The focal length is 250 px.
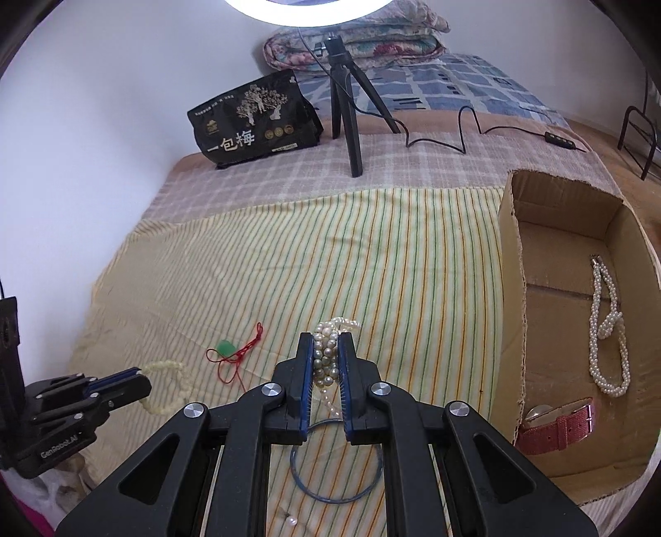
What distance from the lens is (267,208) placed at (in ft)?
1.05

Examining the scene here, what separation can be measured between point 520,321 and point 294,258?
0.699 feet

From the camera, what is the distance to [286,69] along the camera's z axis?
29.8 cm

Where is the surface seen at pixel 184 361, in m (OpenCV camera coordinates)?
(-0.149, 0.093, 0.230)

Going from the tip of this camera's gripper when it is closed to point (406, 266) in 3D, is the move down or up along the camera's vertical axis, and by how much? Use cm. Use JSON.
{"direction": "up", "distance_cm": 4.4}

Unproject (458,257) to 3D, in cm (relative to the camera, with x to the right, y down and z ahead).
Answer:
(12.1, -1.6, 20.9)

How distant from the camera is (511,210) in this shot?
0.489 feet

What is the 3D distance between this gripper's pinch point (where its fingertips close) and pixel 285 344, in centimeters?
9.2

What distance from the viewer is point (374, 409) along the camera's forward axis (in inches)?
2.86

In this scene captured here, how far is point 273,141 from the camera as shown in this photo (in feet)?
1.30

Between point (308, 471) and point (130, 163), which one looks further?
point (130, 163)

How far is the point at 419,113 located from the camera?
385 millimetres

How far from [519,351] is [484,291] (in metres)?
0.09

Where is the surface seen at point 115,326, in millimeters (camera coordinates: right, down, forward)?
(-330, 81, 292)

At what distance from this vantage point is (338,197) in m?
0.29

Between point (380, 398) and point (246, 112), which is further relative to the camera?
point (246, 112)

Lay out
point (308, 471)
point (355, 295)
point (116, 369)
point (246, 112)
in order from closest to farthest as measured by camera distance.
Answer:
1. point (308, 471)
2. point (355, 295)
3. point (116, 369)
4. point (246, 112)

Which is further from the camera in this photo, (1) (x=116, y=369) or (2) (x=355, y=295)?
(1) (x=116, y=369)

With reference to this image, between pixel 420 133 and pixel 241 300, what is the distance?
1.185ft

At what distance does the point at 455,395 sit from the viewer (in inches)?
5.95

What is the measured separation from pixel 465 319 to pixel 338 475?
0.15 m

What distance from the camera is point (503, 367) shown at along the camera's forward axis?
136mm

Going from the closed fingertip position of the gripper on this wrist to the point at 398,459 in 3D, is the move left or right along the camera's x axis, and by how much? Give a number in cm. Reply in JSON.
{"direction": "right", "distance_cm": 1.6}

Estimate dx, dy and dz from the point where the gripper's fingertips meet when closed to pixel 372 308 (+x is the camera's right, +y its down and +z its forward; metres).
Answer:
(0.038, -0.008, 0.079)

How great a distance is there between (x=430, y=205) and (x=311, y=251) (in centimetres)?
13.8

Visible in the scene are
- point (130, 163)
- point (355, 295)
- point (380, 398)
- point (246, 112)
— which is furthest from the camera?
point (130, 163)

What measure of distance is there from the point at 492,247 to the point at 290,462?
0.840 ft
